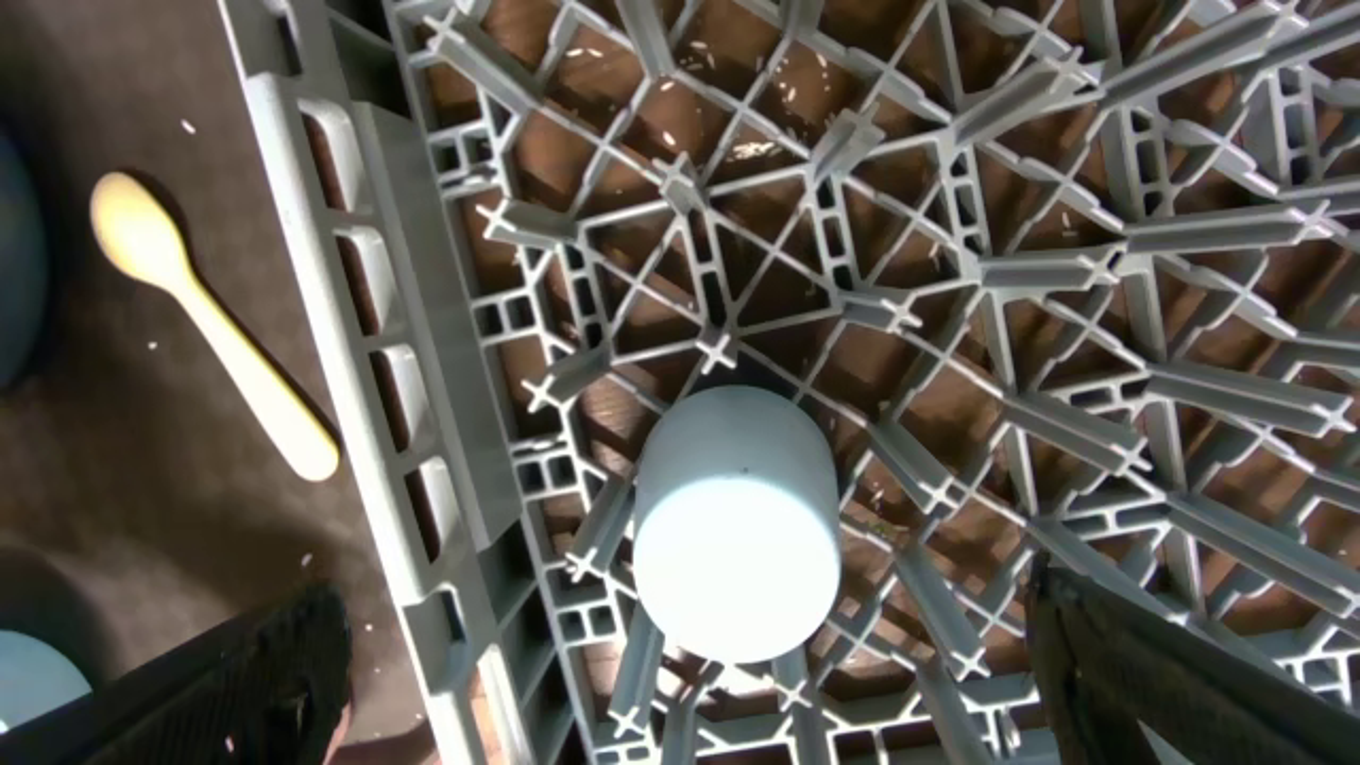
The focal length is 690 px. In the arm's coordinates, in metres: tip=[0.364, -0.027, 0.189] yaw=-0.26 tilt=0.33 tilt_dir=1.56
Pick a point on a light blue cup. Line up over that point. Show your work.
Light blue cup: at (732, 521)
Where the gripper would land: (703, 469)
Gap right in the picture ≈ 0.009 m
Gap up in the picture ≈ -0.013 m
Picture right, in the arm's axes = (cos(yaw), sin(yaw)) = (cos(-0.26), sin(-0.26)) = (0.966, -0.257)
Picture up, in the arm's axes = (-sin(yaw), cos(yaw)) = (0.257, 0.966)
Move = gap right × picture right + gap up × picture up = 0.009 × (0.966, -0.257) + (-0.013) × (0.257, 0.966) = (0.005, -0.015) m
Goal = tip + move = (0.364, -0.027) + (0.005, -0.015) = (0.369, -0.042) m
Distance to move = √(0.005² + (-0.015)²) = 0.016 m
Lined up already (within 0.02 m)? 0.016 < 0.02, so yes
